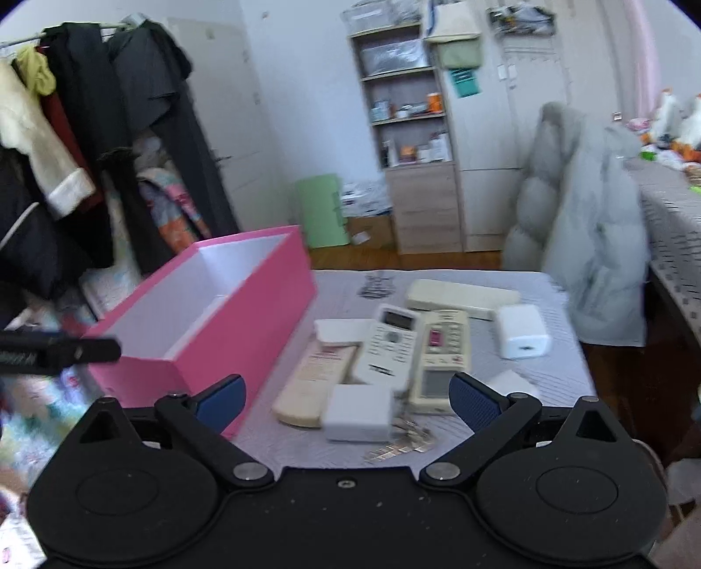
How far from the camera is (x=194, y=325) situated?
49.4 cm

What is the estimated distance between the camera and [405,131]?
6.266 feet

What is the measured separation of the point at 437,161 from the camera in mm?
1839

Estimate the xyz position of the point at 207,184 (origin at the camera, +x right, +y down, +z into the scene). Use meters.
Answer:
(-0.480, -0.422, 1.015)

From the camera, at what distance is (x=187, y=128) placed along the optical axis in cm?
91.6

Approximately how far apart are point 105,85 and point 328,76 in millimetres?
1610

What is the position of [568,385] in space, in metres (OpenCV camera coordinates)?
(0.221, 0.080, 0.260)

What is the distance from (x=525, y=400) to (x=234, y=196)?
2079mm

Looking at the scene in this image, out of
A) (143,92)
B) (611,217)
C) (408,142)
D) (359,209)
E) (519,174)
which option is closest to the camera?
(611,217)

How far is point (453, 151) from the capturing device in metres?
1.752

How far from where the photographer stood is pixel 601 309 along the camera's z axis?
686 mm

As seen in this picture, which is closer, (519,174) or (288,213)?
(519,174)

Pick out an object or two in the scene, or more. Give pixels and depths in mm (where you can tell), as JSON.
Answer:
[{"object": "beige remote", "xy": [313, 383], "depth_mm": 319}, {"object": "long cream case", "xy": [460, 299], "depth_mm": 392}, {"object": "white adapter block", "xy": [359, 414], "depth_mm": 264}, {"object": "white remote", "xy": [388, 346], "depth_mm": 338}, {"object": "white charger", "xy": [522, 331], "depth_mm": 304}, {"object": "pink box", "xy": [206, 320]}]

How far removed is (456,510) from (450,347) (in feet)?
0.967

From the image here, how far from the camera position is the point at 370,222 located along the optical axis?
2262 millimetres

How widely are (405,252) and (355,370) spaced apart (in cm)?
199.1

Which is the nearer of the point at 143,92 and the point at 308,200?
the point at 143,92

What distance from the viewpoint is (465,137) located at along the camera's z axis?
1666 mm
